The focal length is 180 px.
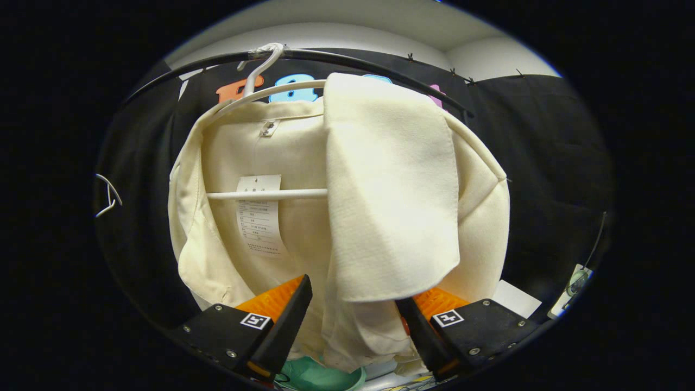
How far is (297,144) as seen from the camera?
12.3 cm

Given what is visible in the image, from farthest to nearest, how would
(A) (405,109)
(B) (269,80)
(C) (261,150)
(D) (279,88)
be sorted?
(B) (269,80) → (C) (261,150) → (D) (279,88) → (A) (405,109)

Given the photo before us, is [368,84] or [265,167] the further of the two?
[265,167]

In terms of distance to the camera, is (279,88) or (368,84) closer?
(368,84)

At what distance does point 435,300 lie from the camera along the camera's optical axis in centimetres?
8.2

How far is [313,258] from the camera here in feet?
0.451

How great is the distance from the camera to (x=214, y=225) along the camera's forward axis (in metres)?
0.124

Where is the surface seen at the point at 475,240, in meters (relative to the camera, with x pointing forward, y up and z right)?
(0.076, -0.026, 0.072)

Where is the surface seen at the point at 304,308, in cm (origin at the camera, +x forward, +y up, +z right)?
(10.8, -9.7, -3.4)

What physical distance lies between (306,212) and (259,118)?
4.48 inches

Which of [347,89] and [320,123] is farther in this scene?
[320,123]

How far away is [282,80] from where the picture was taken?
66.5 centimetres

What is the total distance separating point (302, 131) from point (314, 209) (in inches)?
2.72

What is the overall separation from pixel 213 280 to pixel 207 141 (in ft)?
0.511

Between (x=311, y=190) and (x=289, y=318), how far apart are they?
0.098 metres

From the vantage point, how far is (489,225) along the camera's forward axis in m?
0.073

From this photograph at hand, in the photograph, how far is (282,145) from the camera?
0.127 m

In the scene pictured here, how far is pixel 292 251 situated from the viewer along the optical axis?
138 mm

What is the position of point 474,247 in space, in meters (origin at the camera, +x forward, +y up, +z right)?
(0.075, -0.031, 0.072)

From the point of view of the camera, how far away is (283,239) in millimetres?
135

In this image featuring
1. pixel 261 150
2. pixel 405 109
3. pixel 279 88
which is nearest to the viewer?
pixel 405 109

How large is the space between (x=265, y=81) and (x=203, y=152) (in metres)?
0.901

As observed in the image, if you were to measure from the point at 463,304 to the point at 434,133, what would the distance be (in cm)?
11.2
